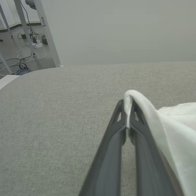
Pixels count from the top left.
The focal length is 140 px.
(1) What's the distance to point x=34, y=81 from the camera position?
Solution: ~39.2cm
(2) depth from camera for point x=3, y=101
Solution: ~34.0cm
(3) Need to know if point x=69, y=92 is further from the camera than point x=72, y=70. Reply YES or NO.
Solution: NO
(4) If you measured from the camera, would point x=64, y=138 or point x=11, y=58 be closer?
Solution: point x=64, y=138
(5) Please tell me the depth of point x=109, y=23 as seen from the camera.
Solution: ~55.5cm
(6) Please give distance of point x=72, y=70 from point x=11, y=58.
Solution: ~151.7cm
